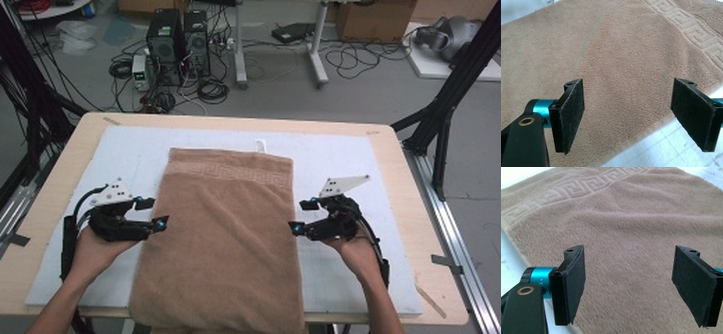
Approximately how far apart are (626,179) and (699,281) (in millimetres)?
279

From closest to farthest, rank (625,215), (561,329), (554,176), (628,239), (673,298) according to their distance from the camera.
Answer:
(561,329), (673,298), (628,239), (625,215), (554,176)

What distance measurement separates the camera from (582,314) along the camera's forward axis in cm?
16.5

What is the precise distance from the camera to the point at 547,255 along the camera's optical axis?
20.3cm

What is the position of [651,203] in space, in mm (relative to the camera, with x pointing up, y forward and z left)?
(78, 277, -65)

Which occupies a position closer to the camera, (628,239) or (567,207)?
(628,239)

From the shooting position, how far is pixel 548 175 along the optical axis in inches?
12.02

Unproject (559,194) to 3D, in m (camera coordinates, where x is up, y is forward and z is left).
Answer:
(0.091, 0.274, 0.085)

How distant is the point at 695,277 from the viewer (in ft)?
0.269

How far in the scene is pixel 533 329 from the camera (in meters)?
0.050

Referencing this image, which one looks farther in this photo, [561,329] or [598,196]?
[598,196]

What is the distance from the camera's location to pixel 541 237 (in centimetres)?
21.8

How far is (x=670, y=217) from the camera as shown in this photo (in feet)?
0.831

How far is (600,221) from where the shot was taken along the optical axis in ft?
0.800

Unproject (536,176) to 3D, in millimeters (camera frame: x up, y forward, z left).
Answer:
(132, 301, 135)

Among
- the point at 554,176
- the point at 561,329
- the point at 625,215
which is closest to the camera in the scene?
the point at 561,329

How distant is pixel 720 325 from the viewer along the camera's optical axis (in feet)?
0.547

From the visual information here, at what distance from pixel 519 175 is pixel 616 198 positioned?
18.2 cm

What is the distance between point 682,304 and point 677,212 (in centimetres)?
14.9

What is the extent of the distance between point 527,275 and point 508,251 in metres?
0.148

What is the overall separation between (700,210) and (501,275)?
0.292m

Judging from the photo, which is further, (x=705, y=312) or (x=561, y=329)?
(x=561, y=329)

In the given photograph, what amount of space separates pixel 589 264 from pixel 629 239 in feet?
0.214
